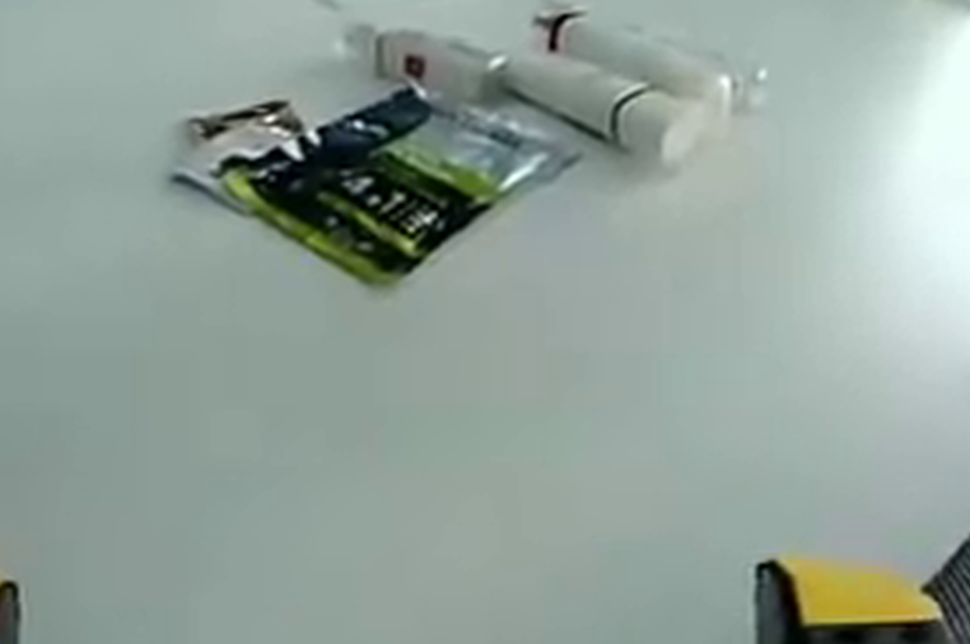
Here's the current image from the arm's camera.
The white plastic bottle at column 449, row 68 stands 3 cm high.
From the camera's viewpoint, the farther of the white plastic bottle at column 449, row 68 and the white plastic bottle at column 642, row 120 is the white plastic bottle at column 449, row 68.
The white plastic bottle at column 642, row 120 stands 3 cm high.
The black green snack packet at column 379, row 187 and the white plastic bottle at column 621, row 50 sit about 19 cm from each other.
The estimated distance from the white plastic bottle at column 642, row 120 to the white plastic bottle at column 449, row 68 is 12 cm.
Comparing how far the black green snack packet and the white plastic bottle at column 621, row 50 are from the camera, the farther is the white plastic bottle.
